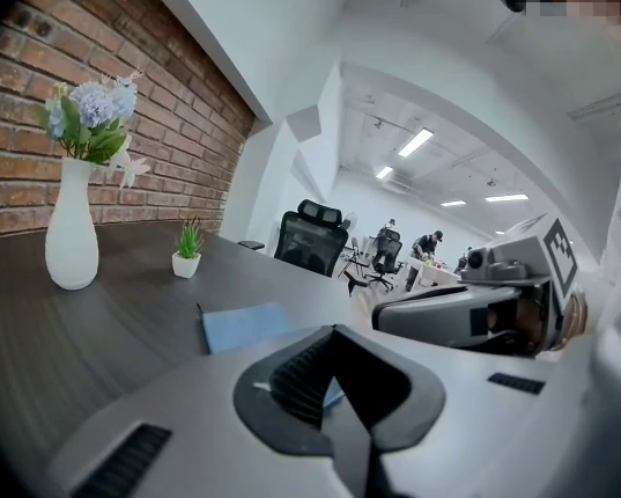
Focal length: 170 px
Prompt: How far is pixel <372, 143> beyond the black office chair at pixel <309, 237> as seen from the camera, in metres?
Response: That's about 2.24 meters.

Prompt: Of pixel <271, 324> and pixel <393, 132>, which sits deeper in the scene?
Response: Pixel <393, 132>, by depth.

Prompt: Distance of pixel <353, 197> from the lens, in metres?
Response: Roughly 4.45 meters.

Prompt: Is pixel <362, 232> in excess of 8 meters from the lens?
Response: no

